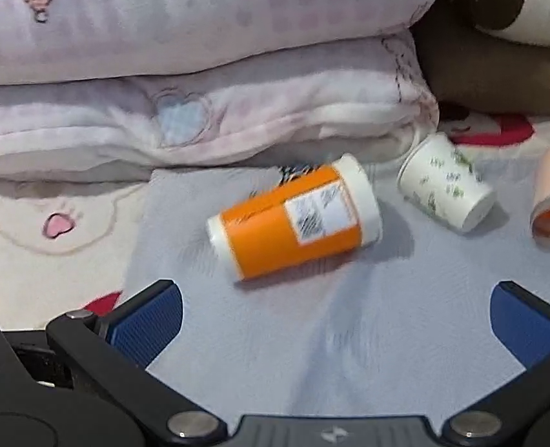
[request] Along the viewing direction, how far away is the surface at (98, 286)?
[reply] 45.3 cm.
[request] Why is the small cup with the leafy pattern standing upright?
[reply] It isn't standing upright; it's lying on its side.
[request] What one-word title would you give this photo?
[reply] Cups
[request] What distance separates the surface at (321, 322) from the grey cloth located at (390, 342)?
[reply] My estimate is 5.8 cm.
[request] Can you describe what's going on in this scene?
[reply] An orange cup-like container with white ends lies on a pale blue-grey cloth, near a small white cup with a green leafy pattern and part of a pinkish object at the right edge. Folded, pale patterned bedding is stacked behind them. The dark fingers of a gripper with blue pads reach in from the bottom of the view.
